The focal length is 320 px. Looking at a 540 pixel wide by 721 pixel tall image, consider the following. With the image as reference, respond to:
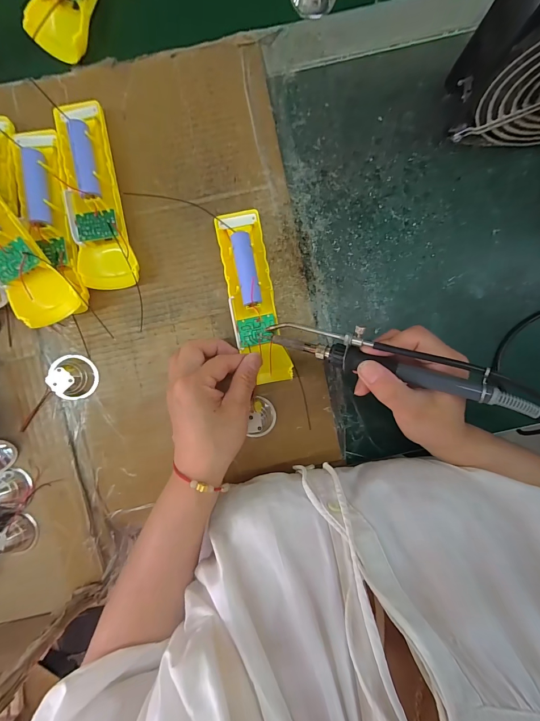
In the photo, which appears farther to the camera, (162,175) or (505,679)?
(162,175)

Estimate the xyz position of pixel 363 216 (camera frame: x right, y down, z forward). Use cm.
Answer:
(9.3, -13.9, 31.5)

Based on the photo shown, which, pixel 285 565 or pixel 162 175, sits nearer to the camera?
pixel 285 565

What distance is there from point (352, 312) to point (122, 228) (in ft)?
0.75

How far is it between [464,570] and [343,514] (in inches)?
2.89

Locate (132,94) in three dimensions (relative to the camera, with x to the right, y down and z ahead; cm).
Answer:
(-12.4, -24.0, 30.6)

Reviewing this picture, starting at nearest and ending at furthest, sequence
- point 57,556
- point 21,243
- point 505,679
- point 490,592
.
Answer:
point 505,679, point 490,592, point 21,243, point 57,556

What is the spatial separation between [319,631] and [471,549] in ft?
0.34

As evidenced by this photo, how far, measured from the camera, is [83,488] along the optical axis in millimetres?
314

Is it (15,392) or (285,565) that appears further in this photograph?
(15,392)

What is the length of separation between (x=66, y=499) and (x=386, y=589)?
298 millimetres

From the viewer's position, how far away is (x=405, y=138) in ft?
1.00

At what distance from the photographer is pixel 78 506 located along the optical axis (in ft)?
1.02

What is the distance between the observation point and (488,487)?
220mm

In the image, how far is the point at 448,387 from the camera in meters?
0.23

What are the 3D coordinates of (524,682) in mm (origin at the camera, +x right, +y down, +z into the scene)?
(116, 146, 132)

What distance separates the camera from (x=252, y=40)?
0.977 feet

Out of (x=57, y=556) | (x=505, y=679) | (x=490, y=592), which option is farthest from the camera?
(x=57, y=556)

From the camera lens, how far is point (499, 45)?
218 millimetres

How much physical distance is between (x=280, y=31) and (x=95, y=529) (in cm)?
49.7

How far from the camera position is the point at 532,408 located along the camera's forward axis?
204 millimetres

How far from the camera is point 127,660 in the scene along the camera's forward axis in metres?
0.21

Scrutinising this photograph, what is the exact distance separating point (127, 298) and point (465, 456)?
339 millimetres
